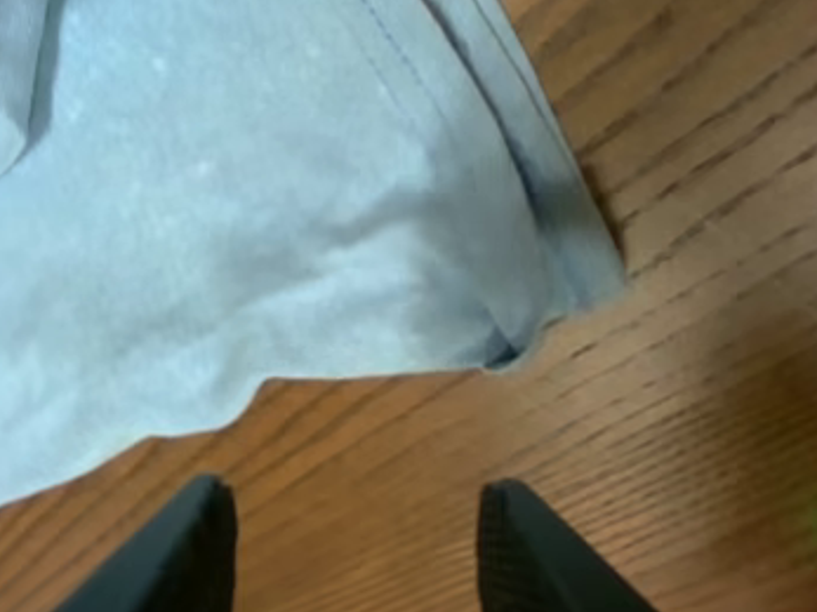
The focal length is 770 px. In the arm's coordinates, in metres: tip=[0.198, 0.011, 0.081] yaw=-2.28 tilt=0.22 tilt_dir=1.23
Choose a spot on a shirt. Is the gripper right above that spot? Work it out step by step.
Shirt: pixel (526, 276)
Where the gripper would land: (434, 221)
Offset right in the picture: about 0.021 m
Offset up in the picture: about -0.011 m
Picture right, in the arm's axes = (cos(yaw), sin(yaw)) = (cos(-2.28), sin(-2.28)) = (-0.651, -0.759)
Picture up, in the arm's axes = (-sin(yaw), cos(yaw)) = (0.759, -0.651)
Move = offset right * picture right + offset up * picture up = 0.021 * (-0.651, -0.759) + (-0.011) * (0.759, -0.651) = (-0.022, -0.009) m
New position = tip + move = (0.198, 0.011) + (-0.022, -0.009) = (0.176, 0.002) m
Distance to move = sqrt((-0.022)^2 + (-0.009)^2) = 0.024 m
Lined up (within 0.02 m)? 0.024 >= 0.02, so no
